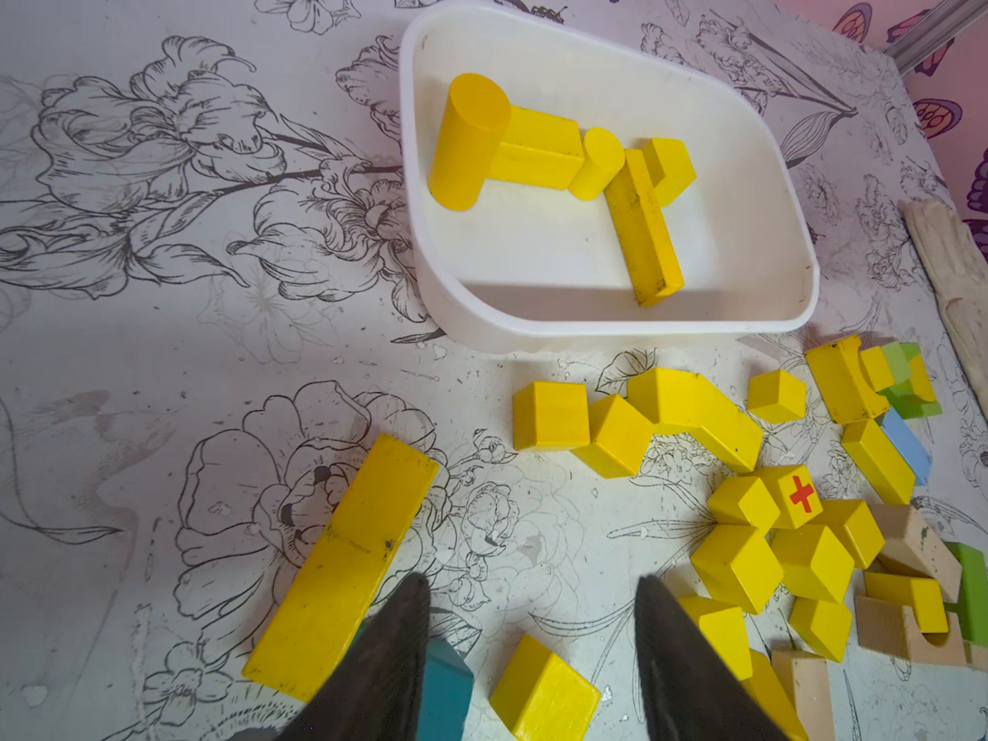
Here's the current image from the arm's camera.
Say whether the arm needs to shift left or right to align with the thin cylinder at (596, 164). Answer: right
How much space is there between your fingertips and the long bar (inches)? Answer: 8.8
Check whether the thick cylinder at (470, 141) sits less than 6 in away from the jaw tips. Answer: nope
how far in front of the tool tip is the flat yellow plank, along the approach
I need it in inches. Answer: 2.0
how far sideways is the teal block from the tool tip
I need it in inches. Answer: left: 1.2
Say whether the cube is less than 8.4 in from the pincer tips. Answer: nope
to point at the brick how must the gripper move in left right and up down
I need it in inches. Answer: right: 0.1, up: 3.2
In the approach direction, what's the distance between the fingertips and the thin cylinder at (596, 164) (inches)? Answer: 8.6
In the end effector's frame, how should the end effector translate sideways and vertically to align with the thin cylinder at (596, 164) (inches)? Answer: right: 1.5, up: 2.9
